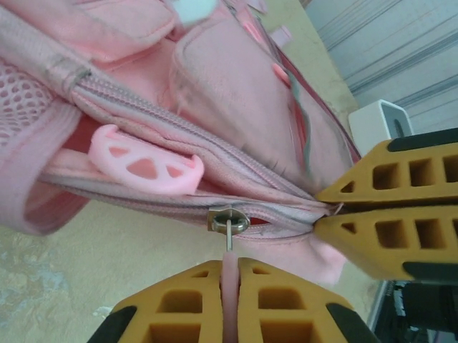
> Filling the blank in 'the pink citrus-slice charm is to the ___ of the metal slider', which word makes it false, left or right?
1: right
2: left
1
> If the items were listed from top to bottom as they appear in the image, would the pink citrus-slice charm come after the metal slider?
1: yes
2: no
2
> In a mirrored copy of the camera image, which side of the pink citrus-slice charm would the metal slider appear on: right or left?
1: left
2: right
1
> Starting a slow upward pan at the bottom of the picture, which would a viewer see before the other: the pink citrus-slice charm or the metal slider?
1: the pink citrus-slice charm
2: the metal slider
2
